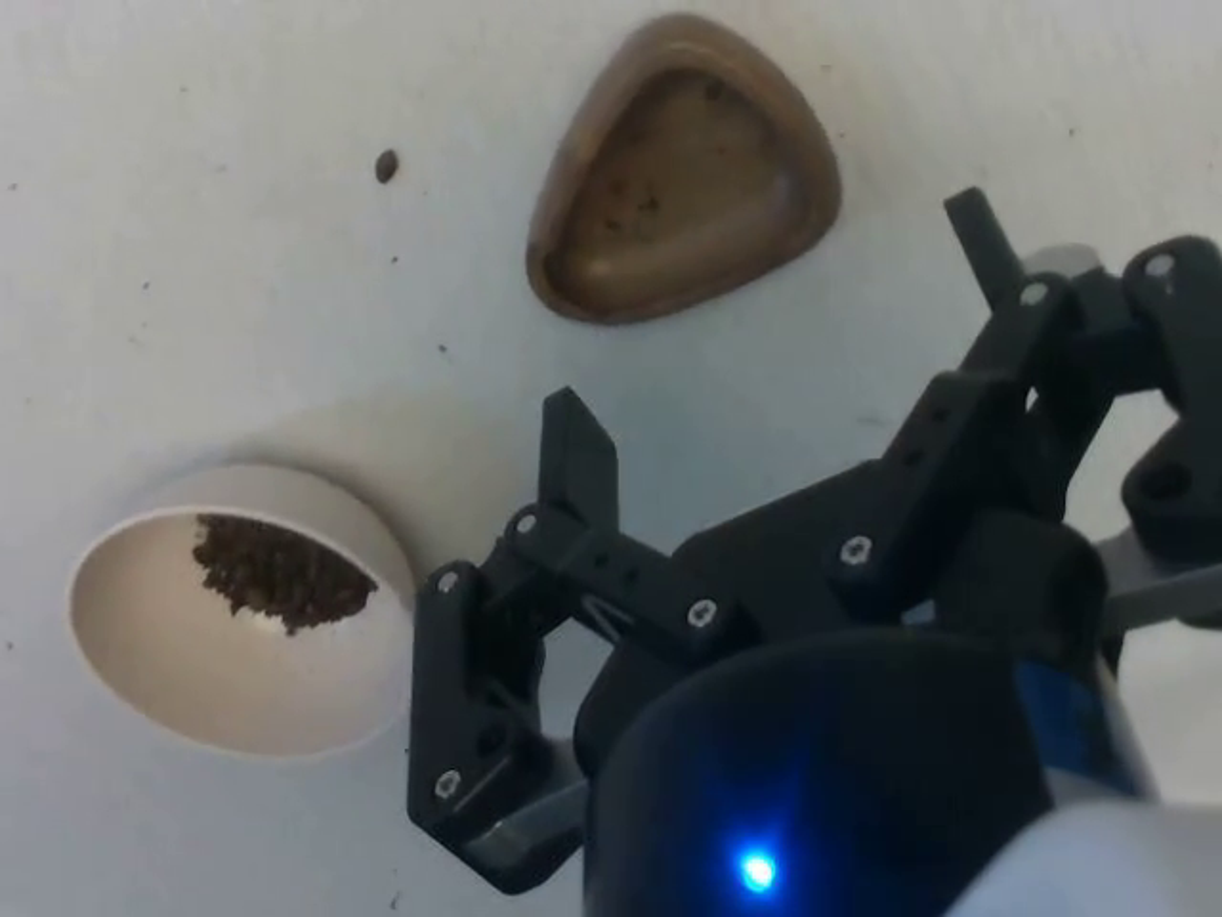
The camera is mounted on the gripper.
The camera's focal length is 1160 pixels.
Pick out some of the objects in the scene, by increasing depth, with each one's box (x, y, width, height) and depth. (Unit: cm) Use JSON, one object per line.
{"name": "brown triangular bowl", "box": [527, 15, 313, 308], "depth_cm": 33.4}
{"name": "brown coffee bean", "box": [374, 149, 25, 36], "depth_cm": 34.4}
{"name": "white bowl", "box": [71, 464, 343, 293], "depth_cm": 41.8}

